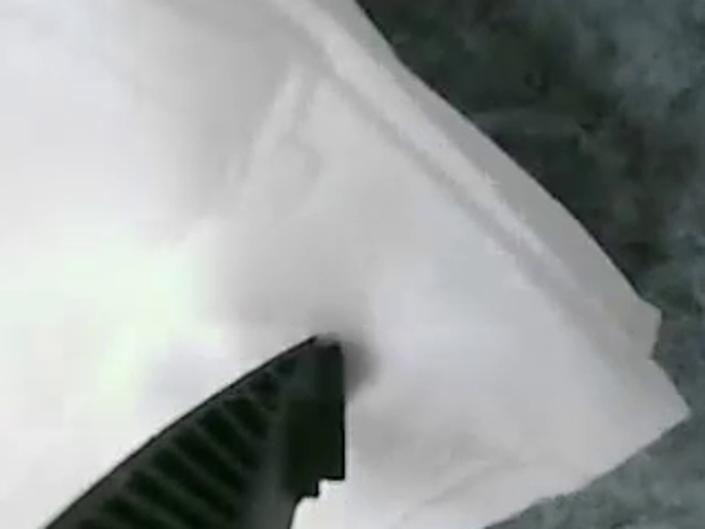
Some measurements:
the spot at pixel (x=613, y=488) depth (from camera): 142 mm
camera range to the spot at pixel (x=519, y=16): 117 mm
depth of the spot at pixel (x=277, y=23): 115 mm
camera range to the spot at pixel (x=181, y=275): 134 mm
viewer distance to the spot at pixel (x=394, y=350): 129 mm
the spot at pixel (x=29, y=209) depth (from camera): 133 mm
